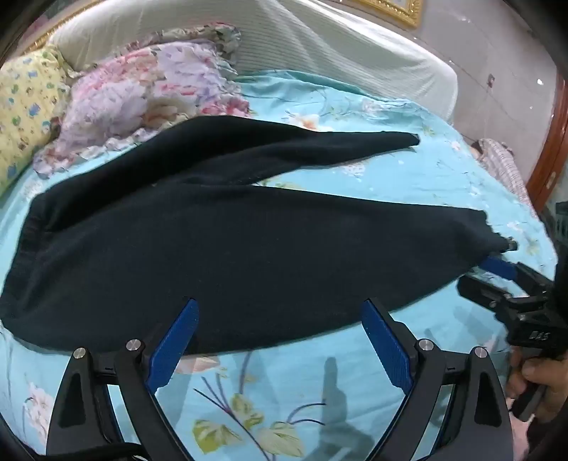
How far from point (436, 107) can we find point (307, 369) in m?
0.936

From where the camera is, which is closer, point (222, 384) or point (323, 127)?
point (222, 384)

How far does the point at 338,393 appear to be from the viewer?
12.1cm

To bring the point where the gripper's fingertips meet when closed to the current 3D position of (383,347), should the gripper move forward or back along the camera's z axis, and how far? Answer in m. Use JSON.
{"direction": "back", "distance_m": 0.048}

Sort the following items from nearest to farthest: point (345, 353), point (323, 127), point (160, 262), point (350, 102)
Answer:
point (345, 353), point (160, 262), point (323, 127), point (350, 102)

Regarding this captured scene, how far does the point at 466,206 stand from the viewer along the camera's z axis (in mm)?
278

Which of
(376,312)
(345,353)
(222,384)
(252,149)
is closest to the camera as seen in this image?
(376,312)

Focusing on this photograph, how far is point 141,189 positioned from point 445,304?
0.356 meters

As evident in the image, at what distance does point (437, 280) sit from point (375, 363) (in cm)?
11.6

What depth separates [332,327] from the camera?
15.3 cm

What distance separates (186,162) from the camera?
243 millimetres

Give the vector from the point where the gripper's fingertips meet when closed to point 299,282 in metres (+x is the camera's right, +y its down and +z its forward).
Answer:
(0.016, 0.000, 0.041)

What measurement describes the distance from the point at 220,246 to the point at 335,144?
0.833ft

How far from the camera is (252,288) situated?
0.533ft

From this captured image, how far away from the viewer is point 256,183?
0.841 ft

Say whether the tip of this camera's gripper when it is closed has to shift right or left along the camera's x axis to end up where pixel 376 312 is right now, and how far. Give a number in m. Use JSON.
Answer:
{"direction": "right", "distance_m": 0.048}

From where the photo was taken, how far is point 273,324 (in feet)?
0.487

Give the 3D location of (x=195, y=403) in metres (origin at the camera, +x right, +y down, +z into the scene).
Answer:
(-0.054, 0.106, 0.104)

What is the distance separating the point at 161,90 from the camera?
288 mm

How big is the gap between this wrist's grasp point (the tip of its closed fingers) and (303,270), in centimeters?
5.3

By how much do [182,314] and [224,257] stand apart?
84mm

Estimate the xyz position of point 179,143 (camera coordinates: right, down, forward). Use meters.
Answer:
(-0.119, -0.115, 0.226)

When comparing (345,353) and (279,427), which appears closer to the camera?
(279,427)

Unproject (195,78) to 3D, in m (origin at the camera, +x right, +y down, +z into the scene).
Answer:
(-0.160, -0.304, 0.311)

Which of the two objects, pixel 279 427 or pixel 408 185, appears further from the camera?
pixel 408 185

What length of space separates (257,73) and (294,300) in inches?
20.15

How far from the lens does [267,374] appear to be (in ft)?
0.416
